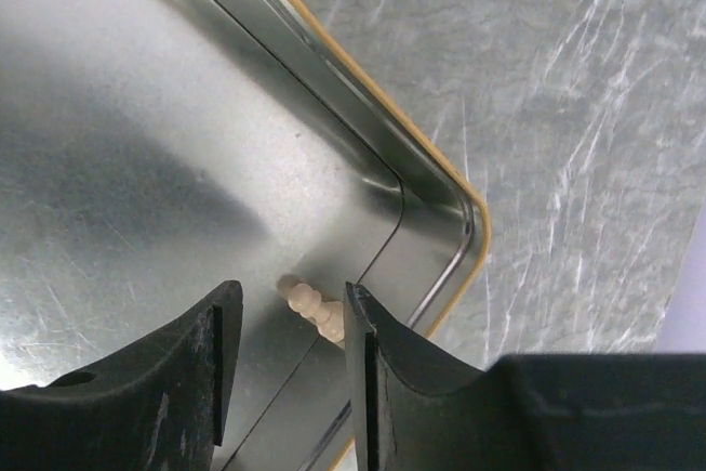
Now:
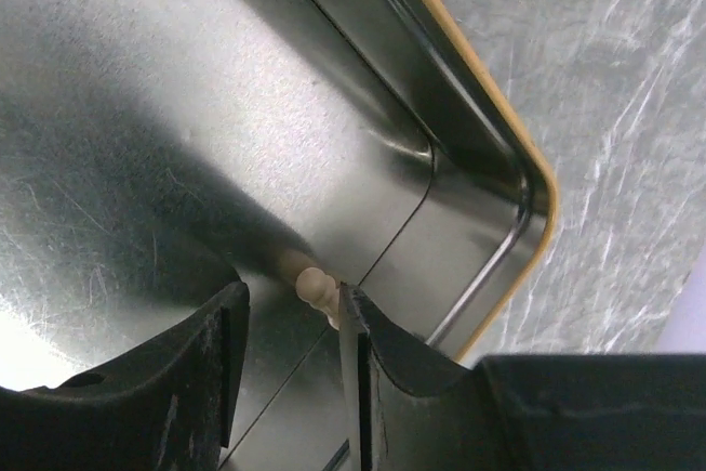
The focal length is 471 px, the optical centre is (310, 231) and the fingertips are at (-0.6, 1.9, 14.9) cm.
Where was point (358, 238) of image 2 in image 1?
[341, 259]
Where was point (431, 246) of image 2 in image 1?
[403, 264]
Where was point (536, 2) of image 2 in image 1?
[480, 66]
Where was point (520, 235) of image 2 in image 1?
[467, 250]
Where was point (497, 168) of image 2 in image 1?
[445, 196]
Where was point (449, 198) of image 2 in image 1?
[416, 224]
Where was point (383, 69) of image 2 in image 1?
[351, 123]
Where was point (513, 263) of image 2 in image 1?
[461, 272]
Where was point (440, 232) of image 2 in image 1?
[410, 252]
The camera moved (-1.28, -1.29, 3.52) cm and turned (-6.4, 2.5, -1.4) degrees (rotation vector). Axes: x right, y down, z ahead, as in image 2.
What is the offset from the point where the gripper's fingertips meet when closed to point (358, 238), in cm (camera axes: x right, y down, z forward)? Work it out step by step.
Match in image 1: (341, 259)
Lens distortion: small
Corrected for the turn = (341, 259) rotated by (6.4, -2.5, 1.4) degrees = (320, 207)
Parallax in x = 320 - 358 = -38 px
Pixels from centre = 320 - 310 = 10 px
Depth = (focal length × move right - pixels from centre × move ahead) / parallax = (471 × (-1.28) - 10 × 3.52) / (-38) = (-602.88 - 35.2) / (-38) = -638.08 / (-38) = 16.8 cm
Right of the camera = (x - centre x) × depth / focal length = (358 - 310) × 16.8 / 471 = 1.7 cm
Down from the camera = (y - centre y) × depth / focal length = (238 - 231) × 16.8 / 471 = 0.2 cm
Offset = (right, down, depth) - fingertips = (1.7, 0.2, 16.8) - (-0.6, 1.9, 14.9) = (2.3, -1.7, 1.9) cm
Between the fingers? no
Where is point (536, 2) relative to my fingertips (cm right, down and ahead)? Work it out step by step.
Match in image 1: (480, 66)
Lens distortion: small
Corrected for the turn = (480, 66) rotated by (6.4, -2.5, 1.4) degrees = (469, 12)
Parallax in x = 469 - 536 = -67 px
Pixels from centre = 469 - 310 = 159 px
Depth = (focal length × move right - pixels from centre × move ahead) / parallax = (471 × (-1.28) - 159 × 3.52) / (-67) = (-602.88 - 559.68) / (-67) = -1162.56 / (-67) = 17.4 cm
Right of the camera = (x - centre x) × depth / focal length = (536 - 310) × 17.4 / 471 = 8.3 cm
Down from the camera = (y - centre y) × depth / focal length = (2 - 231) × 17.4 / 471 = -8.5 cm
Offset = (right, down, depth) - fingertips = (8.3, -8.5, 17.4) - (-0.6, 1.9, 14.9) = (8.9, -10.4, 2.5) cm
Between the fingers? no
